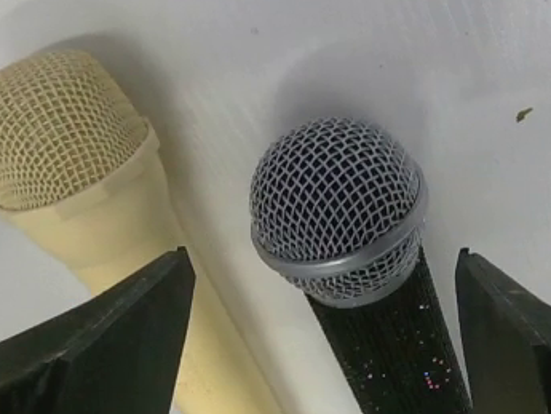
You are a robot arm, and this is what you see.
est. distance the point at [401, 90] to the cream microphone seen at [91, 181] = 0.092 metres
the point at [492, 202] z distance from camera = 0.201 metres
